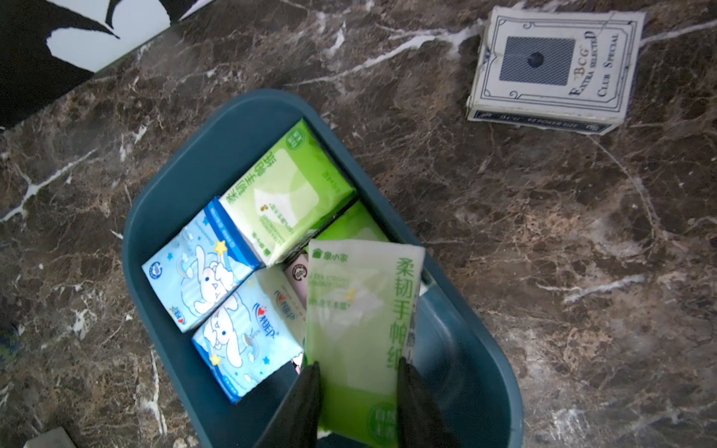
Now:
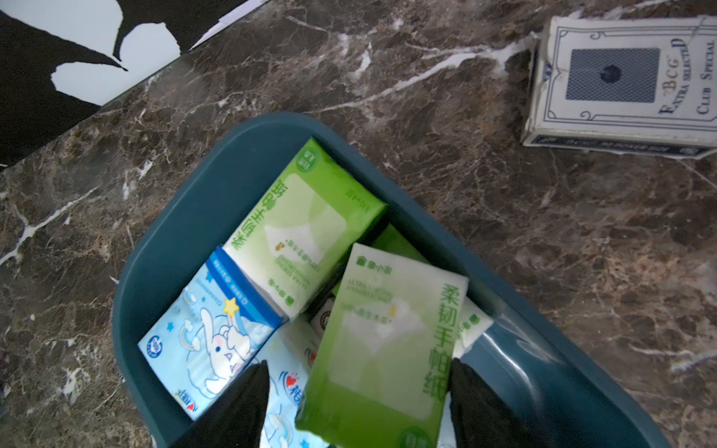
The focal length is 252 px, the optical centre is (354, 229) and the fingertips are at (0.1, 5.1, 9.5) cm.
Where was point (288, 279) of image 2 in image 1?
[267, 235]
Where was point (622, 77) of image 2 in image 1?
[544, 62]
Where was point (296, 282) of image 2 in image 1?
[273, 238]
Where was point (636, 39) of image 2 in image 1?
[558, 29]
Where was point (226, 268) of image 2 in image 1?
[220, 216]
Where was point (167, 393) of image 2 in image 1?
[163, 308]
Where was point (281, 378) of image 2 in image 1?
[254, 308]
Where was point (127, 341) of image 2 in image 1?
[133, 267]
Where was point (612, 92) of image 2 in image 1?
[535, 75]
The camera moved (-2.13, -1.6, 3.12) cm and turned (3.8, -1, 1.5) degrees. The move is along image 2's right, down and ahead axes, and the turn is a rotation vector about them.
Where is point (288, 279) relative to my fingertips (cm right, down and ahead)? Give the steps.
In image 1: (267, 235)
Lens distortion: small, but non-square pixels can throw off triangulation
Depth ≈ 12.1 cm
Right of the camera = (x - centre x) · depth / focal length = (288 - 354) · 12.1 / 252 = -3.2 cm
Down from the camera = (y - centre y) · depth / focal length = (279 - 229) · 12.1 / 252 = 2.4 cm
From the fingertips = (right, down, depth) - fingertips = (-3.2, 2.4, 12.1) - (0.1, 5.1, 9.5) = (-3.3, -2.7, 2.6) cm
Would the fingertips close on that exact spot? no
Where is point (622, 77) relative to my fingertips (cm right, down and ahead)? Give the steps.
In image 1: (544, 62)
Lens distortion: small
With the camera's turn undone = (544, 62) rotated by (-3.8, 1, -1.5) degrees = (539, 78)
Disparity in x = 539 - 622 = -83 px
Pixels from centre = 539 - 354 = 185 px
Depth = (focal length · move right - pixels from centre · move ahead) / disparity = (252 · (-2.13) - 185 · 3.12) / (-83) = (-536.76 - 577.2) / (-83) = -1113.96 / (-83) = 13.4 cm
Right of the camera ≈ 14.3 cm
Down from the camera ≈ -7.6 cm
From the fingertips = (right, down, depth) - fingertips = (14.3, -7.6, 13.4) - (0.1, 5.1, 9.5) = (14.2, -12.7, 3.9) cm
Would the fingertips close on that exact spot? no
